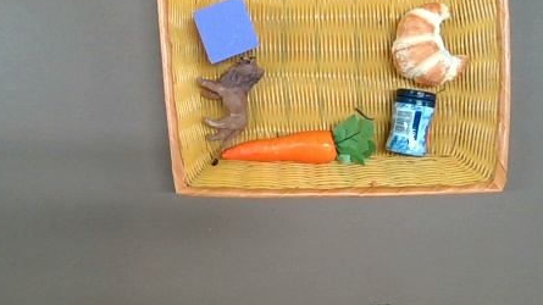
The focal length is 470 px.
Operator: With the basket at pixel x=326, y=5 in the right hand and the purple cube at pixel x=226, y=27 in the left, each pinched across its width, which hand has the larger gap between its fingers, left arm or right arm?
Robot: Right arm.
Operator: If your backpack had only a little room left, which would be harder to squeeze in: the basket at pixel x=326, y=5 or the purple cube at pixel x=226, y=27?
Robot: The basket.
